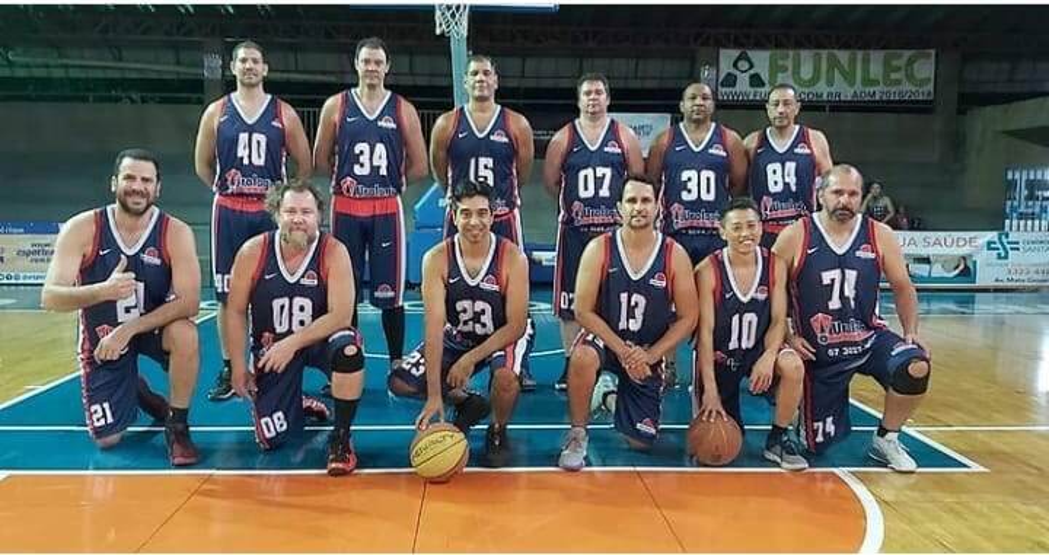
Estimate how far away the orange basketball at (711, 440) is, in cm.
359.4
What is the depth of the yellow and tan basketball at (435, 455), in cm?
334.2
